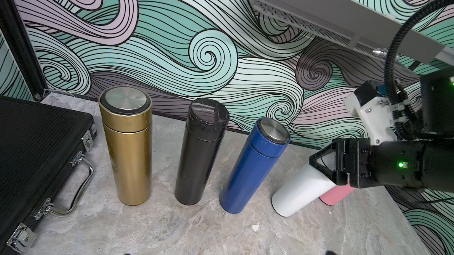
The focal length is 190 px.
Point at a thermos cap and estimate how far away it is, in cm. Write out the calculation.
Position in the image: (125, 103)
Edge pixels: (125, 85), (125, 132)
Apparent size = 132 - 85 = 47 px
Physical size: about 6.3 cm
Depth = focal length * physical size / apparent size = 190 * 6.3 / 47 = 25.5 cm
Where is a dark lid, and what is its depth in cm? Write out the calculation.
Position in the image: (208, 115)
Edge pixels: (188, 113), (226, 126)
Apparent size = sqrt((226 - 188)^2 + (126 - 113)^2) = 40 px
Physical size: about 5.9 cm
Depth = focal length * physical size / apparent size = 190 * 5.9 / 40 = 28.0 cm
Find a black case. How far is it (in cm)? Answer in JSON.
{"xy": [24, 137], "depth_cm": 33.7}
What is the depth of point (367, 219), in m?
0.559
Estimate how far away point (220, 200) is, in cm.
44.2
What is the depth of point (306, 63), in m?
0.541
